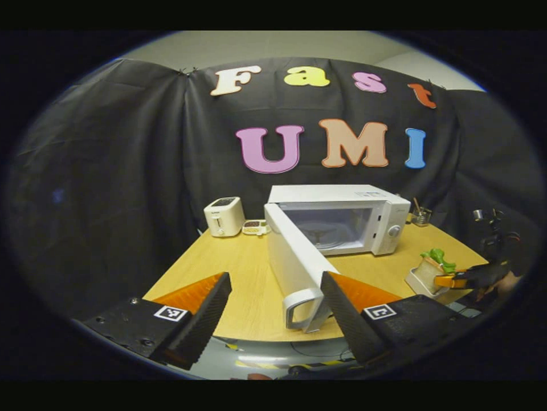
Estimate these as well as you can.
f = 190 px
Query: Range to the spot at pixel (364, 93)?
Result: 645 millimeters or so.
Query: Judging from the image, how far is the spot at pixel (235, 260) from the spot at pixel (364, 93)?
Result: 1009 millimeters or so.
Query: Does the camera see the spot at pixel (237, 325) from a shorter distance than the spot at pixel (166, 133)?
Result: yes
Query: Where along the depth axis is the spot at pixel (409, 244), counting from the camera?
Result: Somewhere near 559 millimeters.
